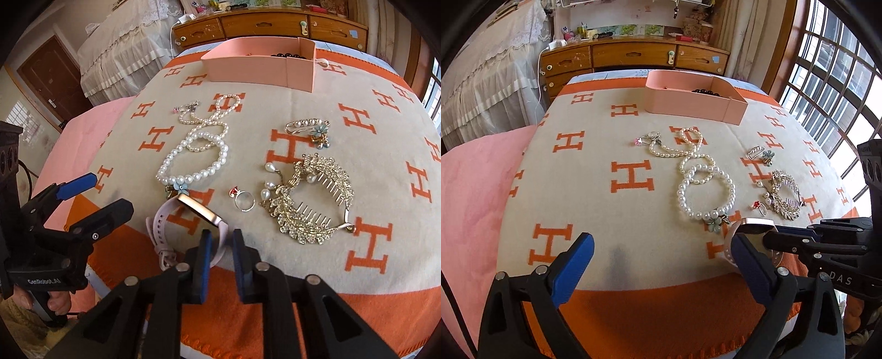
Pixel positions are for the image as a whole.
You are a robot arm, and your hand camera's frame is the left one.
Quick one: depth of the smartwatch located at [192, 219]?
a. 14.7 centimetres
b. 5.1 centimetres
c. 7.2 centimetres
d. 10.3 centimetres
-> a
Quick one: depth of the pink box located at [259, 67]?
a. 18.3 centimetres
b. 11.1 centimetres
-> a
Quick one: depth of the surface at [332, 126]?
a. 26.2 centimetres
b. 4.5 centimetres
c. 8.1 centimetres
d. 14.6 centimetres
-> d
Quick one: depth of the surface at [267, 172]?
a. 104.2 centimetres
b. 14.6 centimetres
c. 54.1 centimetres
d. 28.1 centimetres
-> b
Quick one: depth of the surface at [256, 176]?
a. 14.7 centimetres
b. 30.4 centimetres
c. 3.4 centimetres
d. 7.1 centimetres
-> a
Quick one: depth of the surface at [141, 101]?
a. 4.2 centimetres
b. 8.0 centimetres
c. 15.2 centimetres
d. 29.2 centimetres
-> d
